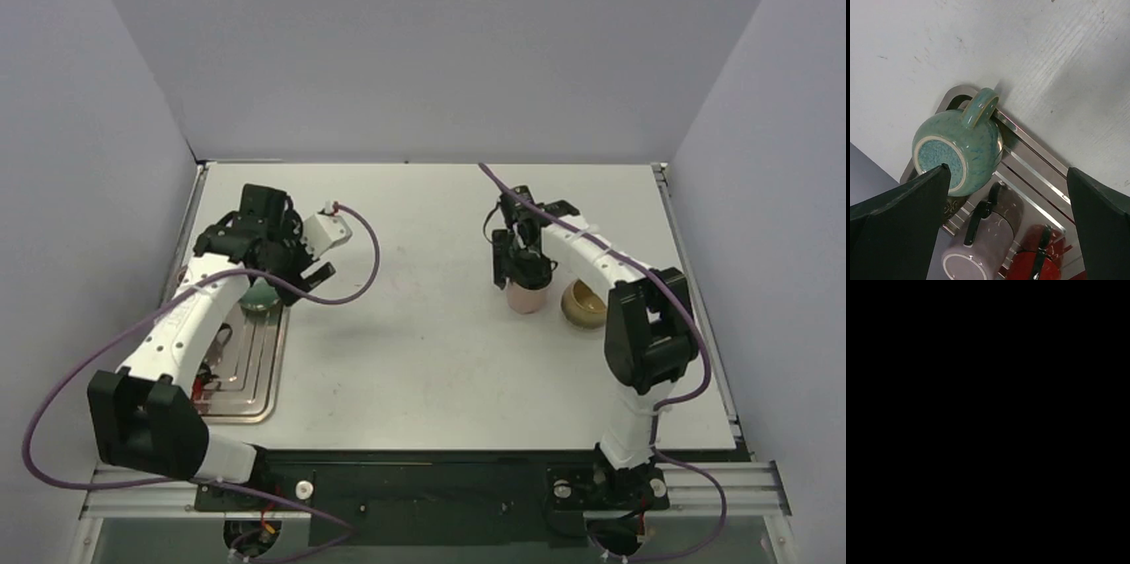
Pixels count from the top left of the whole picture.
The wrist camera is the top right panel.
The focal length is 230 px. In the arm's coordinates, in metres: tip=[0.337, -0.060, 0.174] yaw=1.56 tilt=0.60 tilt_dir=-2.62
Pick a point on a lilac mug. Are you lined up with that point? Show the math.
Lilac mug: pixel (983, 243)
Spot straight below the gripper: (1054, 115)
Gap right in the image ≈ -0.075 m
Gap up in the image ≈ -0.174 m
Image right, in the arm's axes = (cos(yaw), sin(yaw)) = (cos(1.56), sin(1.56)) = (0.011, 1.000)
Image up, in the arm's axes = (-sin(yaw), cos(yaw)) = (-1.000, 0.011)
Move = gap right * image right + gap up * image up = -0.075 * (0.011, 1.000) + (-0.174) * (-1.000, 0.011) = (0.173, -0.077) m
Goal = tip + move = (0.337, -0.060) + (0.173, -0.077) = (0.510, -0.137) m
Length of the move = sqrt(0.173^2 + (-0.077)^2) = 0.189 m
Lined up (within 0.02 m)? 0.189 >= 0.02, so no
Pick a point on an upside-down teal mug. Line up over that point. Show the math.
Upside-down teal mug: pixel (959, 151)
Spot straight below the gripper: (1054, 115)
Gap right in the image ≈ -0.083 m
Gap up in the image ≈ -0.027 m
Image right, in the arm's axes = (cos(yaw), sin(yaw)) = (cos(1.56), sin(1.56)) = (0.011, 1.000)
Image up, in the arm's axes = (-sin(yaw), cos(yaw)) = (-1.000, 0.011)
Move = gap right * image right + gap up * image up = -0.083 * (0.011, 1.000) + (-0.027) * (-1.000, 0.011) = (0.026, -0.083) m
Goal = tip + move = (0.337, -0.060) + (0.026, -0.083) = (0.363, -0.143) m
Length of the move = sqrt(0.026^2 + (-0.083)^2) = 0.087 m
Already lined up (within 0.02 m)? 0.087 >= 0.02, so no
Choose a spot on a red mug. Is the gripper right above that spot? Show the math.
Red mug: pixel (1034, 264)
Spot straight below the gripper: (1054, 115)
Gap right in the image ≈ -0.010 m
Gap up in the image ≈ -0.219 m
Image right, in the arm's axes = (cos(yaw), sin(yaw)) = (cos(1.56), sin(1.56)) = (0.011, 1.000)
Image up, in the arm's axes = (-sin(yaw), cos(yaw)) = (-1.000, 0.011)
Move = gap right * image right + gap up * image up = -0.010 * (0.011, 1.000) + (-0.219) * (-1.000, 0.011) = (0.219, -0.012) m
Goal = tip + move = (0.337, -0.060) + (0.219, -0.012) = (0.556, -0.072) m
Length of the move = sqrt(0.219^2 + (-0.012)^2) = 0.219 m
Lined up (within 0.02 m)? 0.219 >= 0.02, so no
